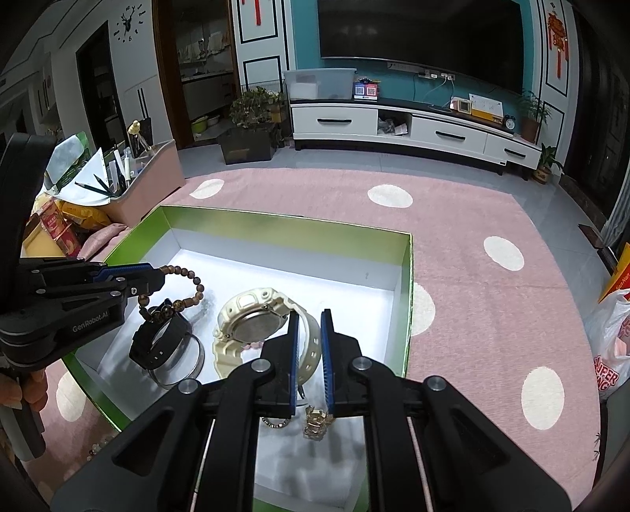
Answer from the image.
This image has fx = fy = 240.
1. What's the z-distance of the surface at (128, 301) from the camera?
The depth is 0.215 metres.
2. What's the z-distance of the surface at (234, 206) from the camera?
The depth is 0.368 metres.
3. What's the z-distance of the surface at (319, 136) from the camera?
The depth is 1.586 metres.
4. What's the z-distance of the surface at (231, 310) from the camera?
The depth is 0.122 metres.
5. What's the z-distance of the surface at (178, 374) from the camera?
The depth is 0.173 metres.
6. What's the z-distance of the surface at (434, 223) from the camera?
The depth is 0.305 metres.
